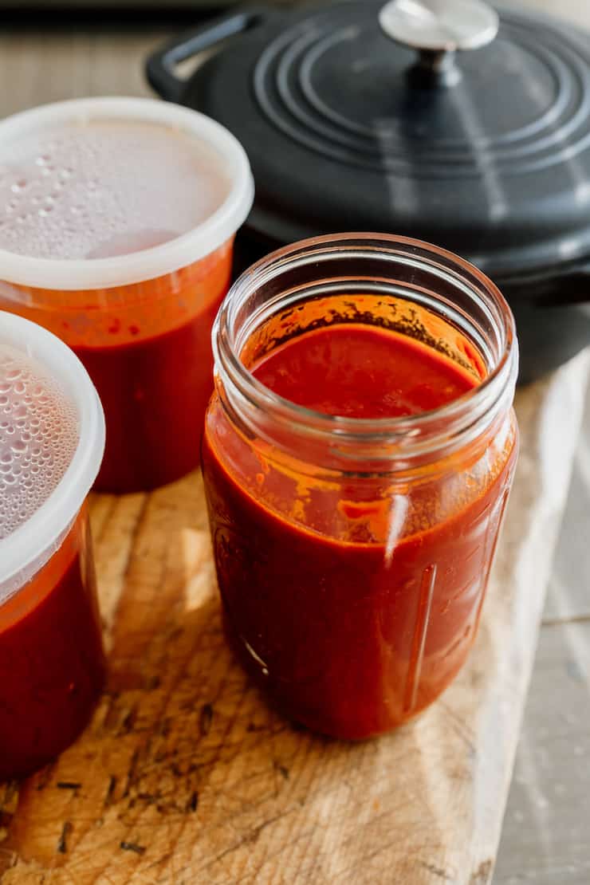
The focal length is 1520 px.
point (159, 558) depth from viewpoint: 559 mm
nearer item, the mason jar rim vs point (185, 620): the mason jar rim
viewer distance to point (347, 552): 440 mm
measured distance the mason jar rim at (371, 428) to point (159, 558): 167 mm
